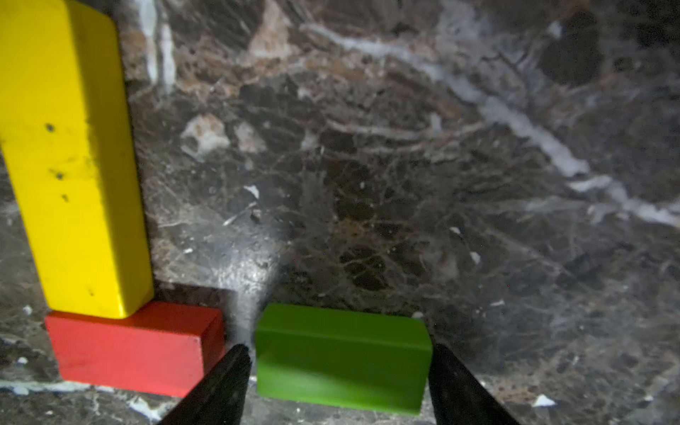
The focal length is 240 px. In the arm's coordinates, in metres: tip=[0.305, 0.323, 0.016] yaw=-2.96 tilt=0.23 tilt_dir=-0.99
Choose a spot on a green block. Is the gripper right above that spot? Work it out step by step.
Green block: at (342, 352)
Going straight down, the gripper lands at: (338, 351)
Gap right in the picture: about 0.002 m
Gap up in the picture: about 0.011 m
Picture right, in the arm's axes = (cos(yaw), sin(yaw)) = (cos(-2.96), sin(-2.96)) = (-0.984, -0.181)
Picture up, in the arm's axes = (-sin(yaw), cos(yaw)) = (0.181, -0.984)
Move = gap right * picture right + gap up * picture up = 0.002 * (-0.984, -0.181) + 0.011 * (0.181, -0.984) = (0.000, -0.011) m
New position = tip + move = (0.305, 0.323) + (0.000, -0.011) = (0.305, 0.312) m
Distance to move = sqrt(0.000^2 + (-0.011)^2) = 0.011 m
Lined up (within 0.02 m)? 0.011 < 0.02, so yes
